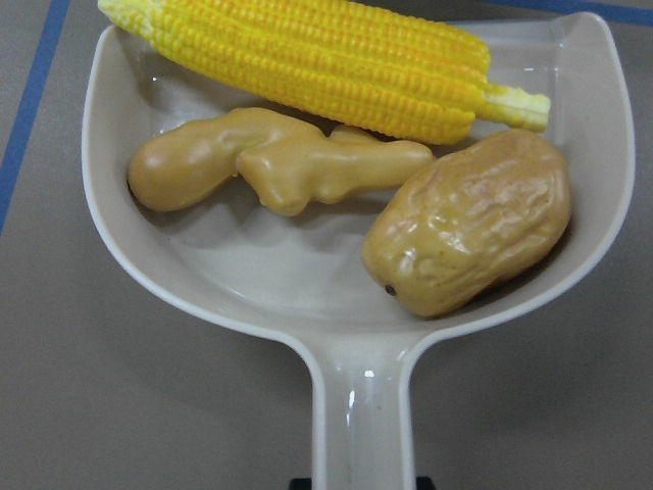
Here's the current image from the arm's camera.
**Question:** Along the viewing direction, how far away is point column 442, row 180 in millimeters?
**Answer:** 182 millimeters

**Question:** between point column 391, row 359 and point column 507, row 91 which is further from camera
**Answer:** point column 507, row 91

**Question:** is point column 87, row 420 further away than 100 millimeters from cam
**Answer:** yes

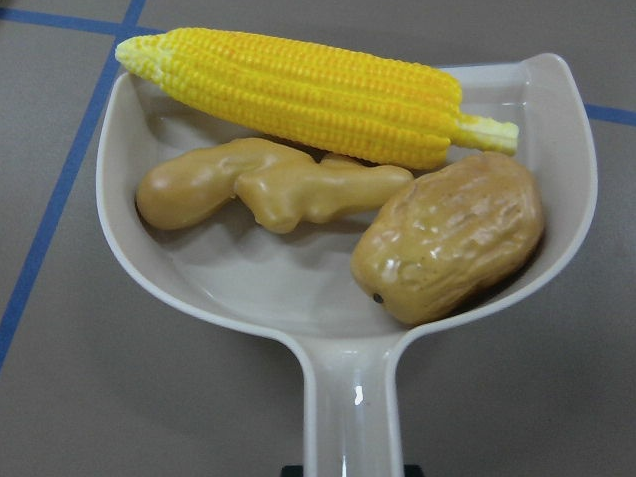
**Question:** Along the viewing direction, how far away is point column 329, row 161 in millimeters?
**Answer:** 234 millimeters

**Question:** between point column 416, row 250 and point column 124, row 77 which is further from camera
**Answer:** point column 124, row 77

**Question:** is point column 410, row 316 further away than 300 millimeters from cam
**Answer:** no

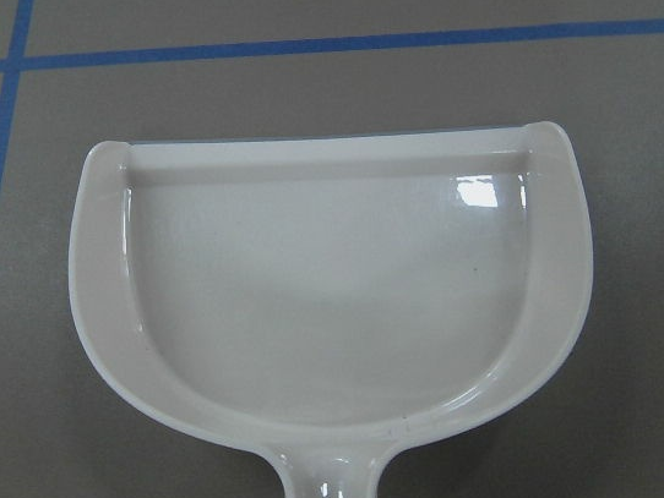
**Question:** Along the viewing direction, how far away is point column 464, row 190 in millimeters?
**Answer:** 287 millimeters

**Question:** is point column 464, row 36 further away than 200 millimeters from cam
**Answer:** yes

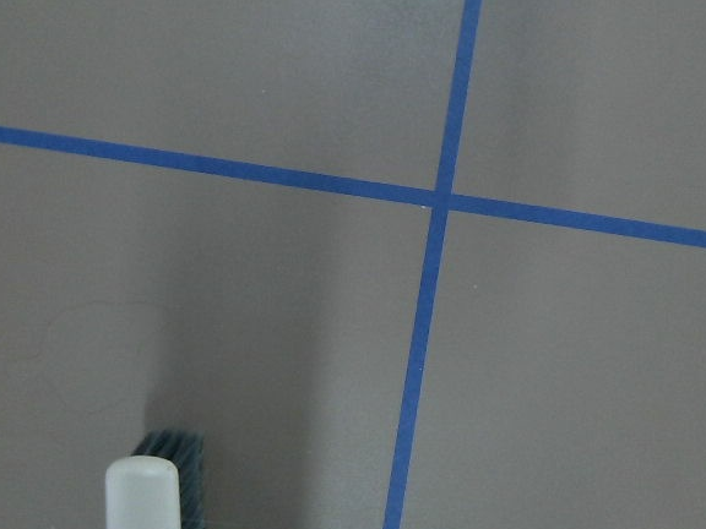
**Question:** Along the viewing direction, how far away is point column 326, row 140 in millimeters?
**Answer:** 341 millimeters

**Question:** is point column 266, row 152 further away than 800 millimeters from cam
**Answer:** no

